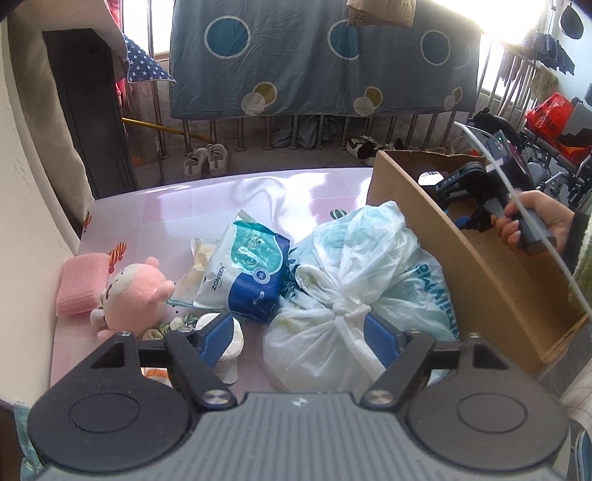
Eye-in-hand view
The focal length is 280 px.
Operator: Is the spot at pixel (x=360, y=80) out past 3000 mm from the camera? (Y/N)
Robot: N
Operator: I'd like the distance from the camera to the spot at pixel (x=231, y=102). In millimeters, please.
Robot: 1220
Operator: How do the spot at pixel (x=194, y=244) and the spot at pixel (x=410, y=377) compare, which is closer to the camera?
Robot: spot at pixel (x=410, y=377)
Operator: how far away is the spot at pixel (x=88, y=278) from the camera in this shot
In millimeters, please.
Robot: 300
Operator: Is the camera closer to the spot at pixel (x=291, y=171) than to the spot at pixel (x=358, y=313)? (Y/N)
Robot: N
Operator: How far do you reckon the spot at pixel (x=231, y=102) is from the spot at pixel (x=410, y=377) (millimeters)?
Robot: 1445
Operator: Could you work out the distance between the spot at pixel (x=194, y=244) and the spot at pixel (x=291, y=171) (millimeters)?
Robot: 252
